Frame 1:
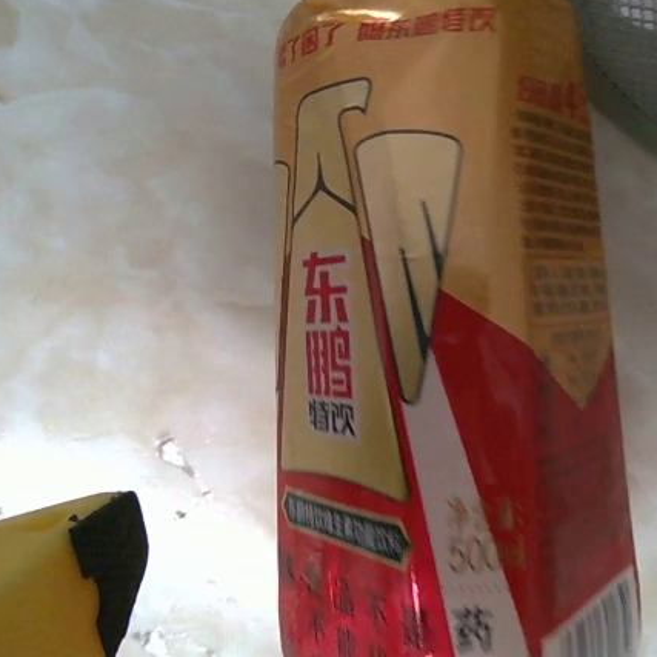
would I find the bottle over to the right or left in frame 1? right
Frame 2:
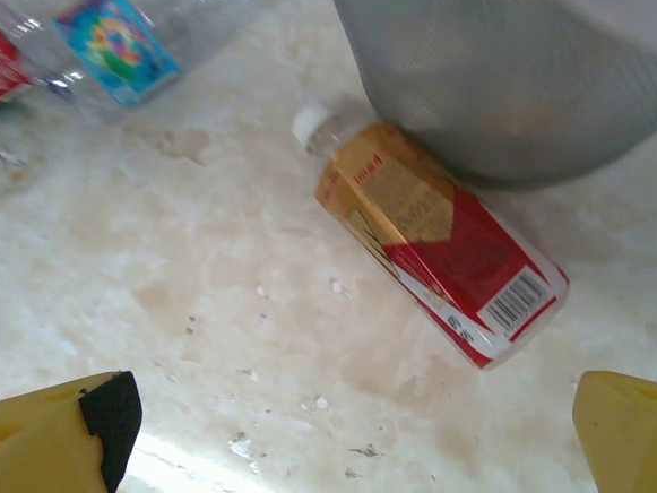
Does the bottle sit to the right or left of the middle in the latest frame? right
